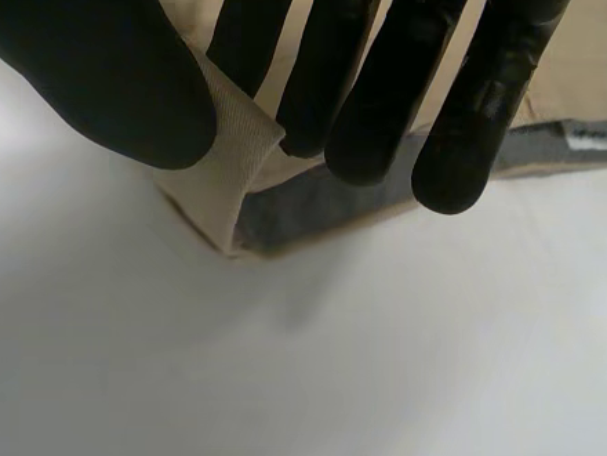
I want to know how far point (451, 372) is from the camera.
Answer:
8.2 in.
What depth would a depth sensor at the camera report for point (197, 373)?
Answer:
6.7 in.
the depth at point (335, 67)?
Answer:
5.3 in.
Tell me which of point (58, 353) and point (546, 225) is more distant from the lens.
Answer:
Point (546, 225).
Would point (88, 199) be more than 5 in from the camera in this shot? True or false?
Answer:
True.
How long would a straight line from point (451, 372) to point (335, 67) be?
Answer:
5.0 in.
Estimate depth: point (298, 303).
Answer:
7.5 in.
